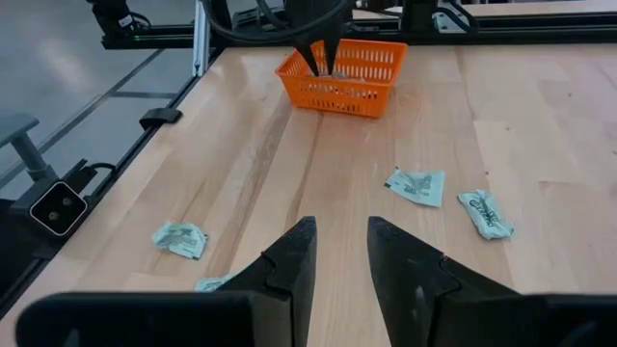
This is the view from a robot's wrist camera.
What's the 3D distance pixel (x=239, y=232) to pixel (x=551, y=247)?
About 276 mm, straight-line.
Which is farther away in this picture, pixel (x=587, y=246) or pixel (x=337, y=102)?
The more distant is pixel (x=337, y=102).
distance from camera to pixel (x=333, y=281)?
The depth is 260 mm.
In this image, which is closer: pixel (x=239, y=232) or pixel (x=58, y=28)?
Pixel (x=239, y=232), it seems.
